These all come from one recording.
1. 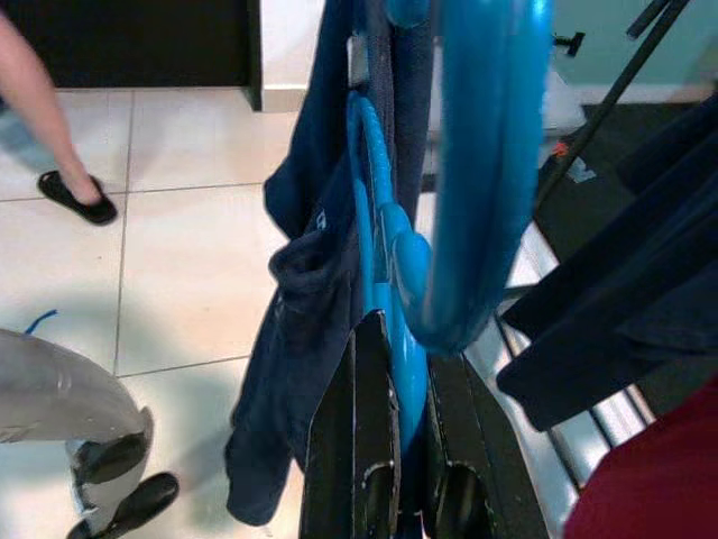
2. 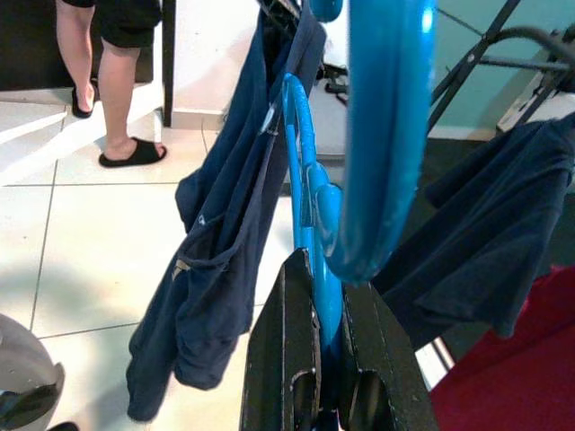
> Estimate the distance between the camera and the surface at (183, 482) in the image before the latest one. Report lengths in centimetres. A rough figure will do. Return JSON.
{"estimate_cm": 81}
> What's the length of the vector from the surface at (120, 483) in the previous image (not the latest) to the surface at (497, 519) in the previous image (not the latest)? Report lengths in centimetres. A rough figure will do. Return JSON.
{"estimate_cm": 61}
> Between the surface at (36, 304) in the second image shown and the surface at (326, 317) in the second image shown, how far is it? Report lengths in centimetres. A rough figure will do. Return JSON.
{"estimate_cm": 107}
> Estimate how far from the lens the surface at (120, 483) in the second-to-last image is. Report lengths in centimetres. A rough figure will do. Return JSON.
{"estimate_cm": 55}
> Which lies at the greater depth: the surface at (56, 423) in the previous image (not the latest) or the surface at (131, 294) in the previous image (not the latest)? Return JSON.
{"estimate": "surface at (131, 294) in the previous image (not the latest)"}
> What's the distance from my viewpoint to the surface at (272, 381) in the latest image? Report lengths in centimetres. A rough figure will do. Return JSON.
{"estimate_cm": 6}
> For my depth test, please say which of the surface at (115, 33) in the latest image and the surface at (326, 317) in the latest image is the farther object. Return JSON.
{"estimate": "surface at (115, 33) in the latest image"}
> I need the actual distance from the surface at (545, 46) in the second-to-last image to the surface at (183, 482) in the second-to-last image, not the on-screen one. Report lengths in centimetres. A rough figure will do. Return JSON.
{"estimate_cm": 91}
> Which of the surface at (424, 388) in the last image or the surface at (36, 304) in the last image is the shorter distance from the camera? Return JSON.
{"estimate": "surface at (424, 388) in the last image"}
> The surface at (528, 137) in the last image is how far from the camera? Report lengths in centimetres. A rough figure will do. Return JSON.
{"estimate_cm": 57}
